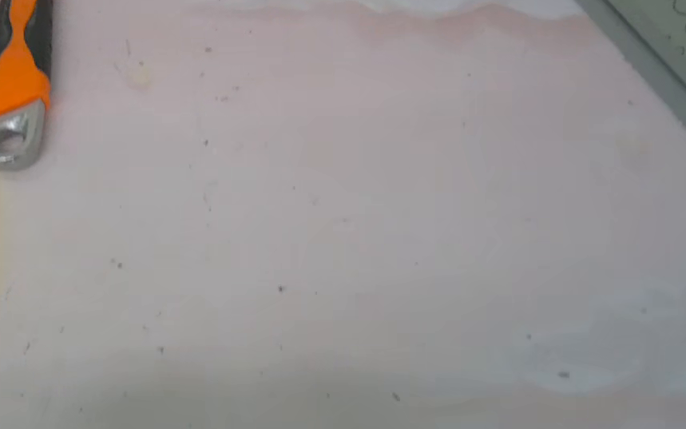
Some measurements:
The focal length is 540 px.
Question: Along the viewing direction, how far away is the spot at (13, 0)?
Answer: Looks like 8.4 in.

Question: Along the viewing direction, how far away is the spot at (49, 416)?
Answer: Looks like 5.5 in.

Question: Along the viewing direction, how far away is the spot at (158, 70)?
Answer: Looks like 9.0 in.

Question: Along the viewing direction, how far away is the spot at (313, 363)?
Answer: Looks like 6.7 in.

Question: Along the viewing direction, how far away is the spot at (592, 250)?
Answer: Looks like 8.8 in.

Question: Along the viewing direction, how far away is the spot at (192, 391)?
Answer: Looks like 6.1 in.

